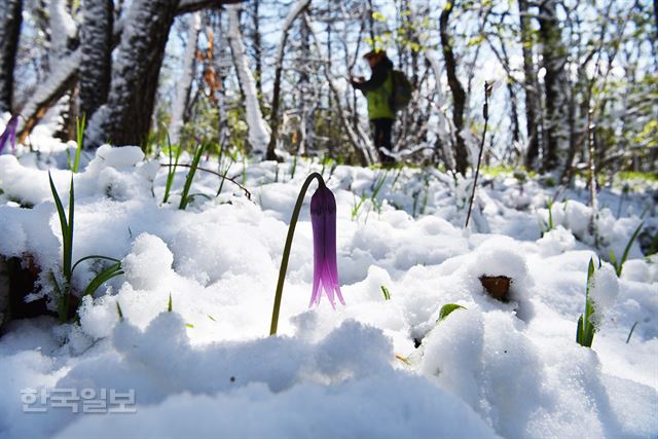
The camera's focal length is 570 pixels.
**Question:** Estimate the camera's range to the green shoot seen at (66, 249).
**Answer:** 37.4 cm.

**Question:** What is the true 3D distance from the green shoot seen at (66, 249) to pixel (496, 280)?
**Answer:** 30.5 cm.

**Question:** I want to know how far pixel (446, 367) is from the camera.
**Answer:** 33.7 cm.

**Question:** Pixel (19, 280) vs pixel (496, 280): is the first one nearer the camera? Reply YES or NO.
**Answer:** YES.

